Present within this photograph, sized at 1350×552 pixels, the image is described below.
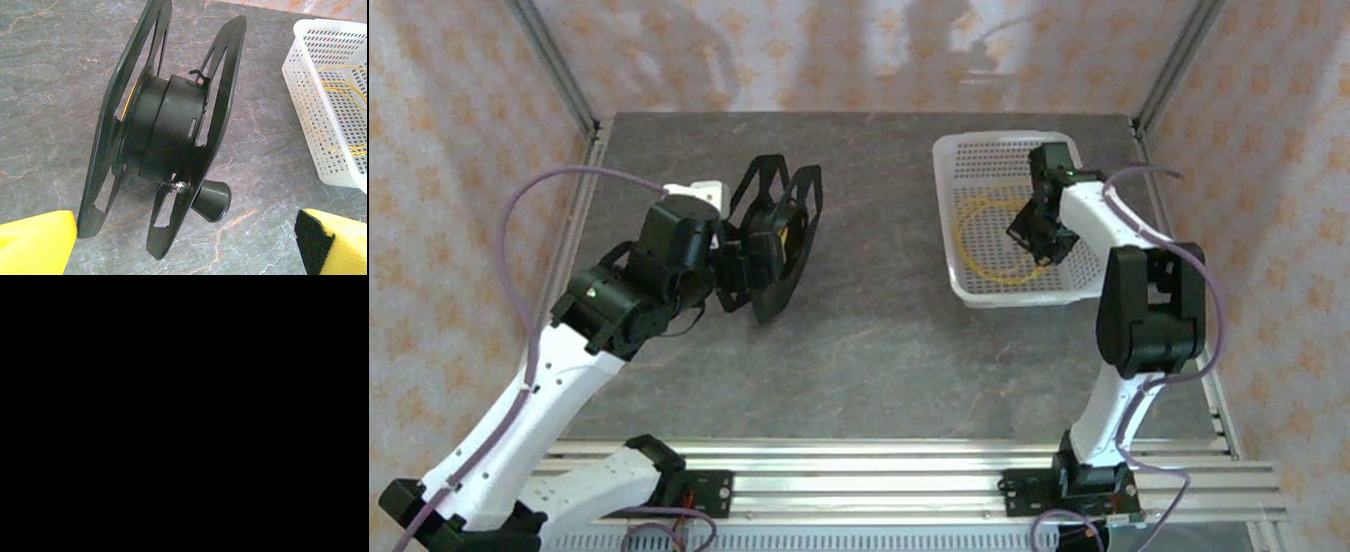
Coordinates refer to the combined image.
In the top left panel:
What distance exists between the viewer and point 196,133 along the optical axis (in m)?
0.202

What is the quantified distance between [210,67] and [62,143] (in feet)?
0.876

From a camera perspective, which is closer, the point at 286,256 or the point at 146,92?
the point at 146,92

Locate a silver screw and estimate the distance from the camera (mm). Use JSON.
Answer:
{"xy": [179, 185], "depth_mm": 162}

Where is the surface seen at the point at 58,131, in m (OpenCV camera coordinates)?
(-0.198, -0.010, 0.361)

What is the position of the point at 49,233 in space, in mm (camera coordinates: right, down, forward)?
(-44, 32, 76)

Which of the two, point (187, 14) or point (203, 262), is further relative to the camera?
point (187, 14)

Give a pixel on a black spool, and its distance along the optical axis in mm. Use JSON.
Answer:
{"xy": [166, 131], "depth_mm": 200}

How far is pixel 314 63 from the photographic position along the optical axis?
533 millimetres

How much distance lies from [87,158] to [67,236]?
29.0 cm

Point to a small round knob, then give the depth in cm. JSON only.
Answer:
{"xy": [212, 199], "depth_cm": 15.7}

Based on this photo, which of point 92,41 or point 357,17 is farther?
point 357,17

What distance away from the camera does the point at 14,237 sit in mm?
67

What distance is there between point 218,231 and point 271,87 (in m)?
0.328

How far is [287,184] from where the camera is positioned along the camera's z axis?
418 millimetres

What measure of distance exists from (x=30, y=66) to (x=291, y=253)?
551 mm

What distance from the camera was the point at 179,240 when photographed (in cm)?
34.2

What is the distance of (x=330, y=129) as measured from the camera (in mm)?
373

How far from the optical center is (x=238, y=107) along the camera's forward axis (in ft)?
1.504

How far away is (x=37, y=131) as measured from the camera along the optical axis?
13.96 inches
